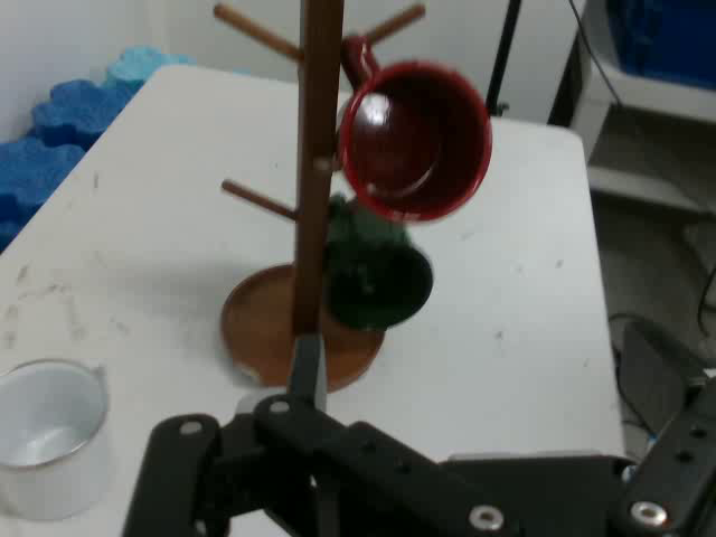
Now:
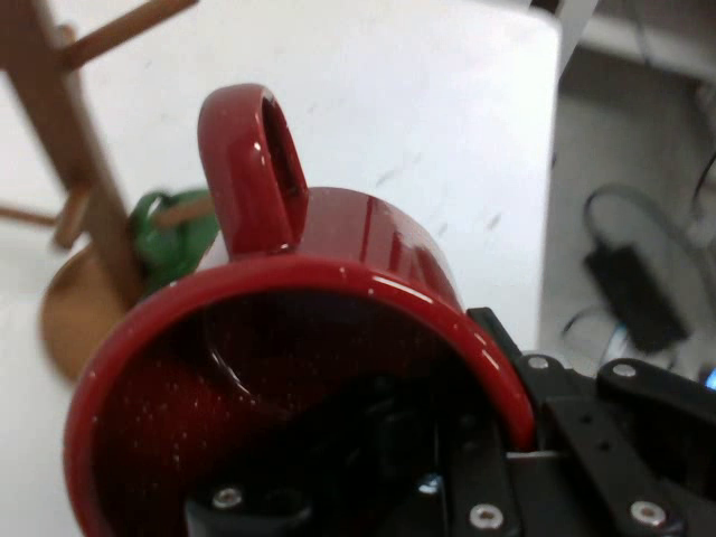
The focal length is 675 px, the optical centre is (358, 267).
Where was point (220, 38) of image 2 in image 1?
hidden
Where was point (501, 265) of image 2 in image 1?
[573, 290]
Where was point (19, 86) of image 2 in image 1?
[311, 71]
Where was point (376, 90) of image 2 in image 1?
hidden
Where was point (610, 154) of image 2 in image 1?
[615, 288]
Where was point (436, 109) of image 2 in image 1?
[497, 190]
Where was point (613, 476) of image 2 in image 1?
on the gripper
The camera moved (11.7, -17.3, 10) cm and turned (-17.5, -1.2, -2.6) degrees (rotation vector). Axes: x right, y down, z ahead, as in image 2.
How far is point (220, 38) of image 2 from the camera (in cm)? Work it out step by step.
Same point in image 1: hidden, so can't triangulate
Estimated depth ≈ 65.3 cm
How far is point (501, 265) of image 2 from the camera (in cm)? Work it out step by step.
Same point in image 1: (573, 290)
Lens distortion: small
With the camera's turn undone = (573, 290) rotated by (17.5, 1.2, 2.6) degrees = (600, 89)
Shift in y = 89 - 265 = -176 px
Pixels from centre = 89 - 267 = -178 px
Depth = (focal length · move down - pixels from centre · move ahead) / shift = (675 · (-17.3) - (-178) · 10) / (-176) = (-11677.5 - (-1780)) / (-176) = -9897.5 / (-176) = 56.2 cm
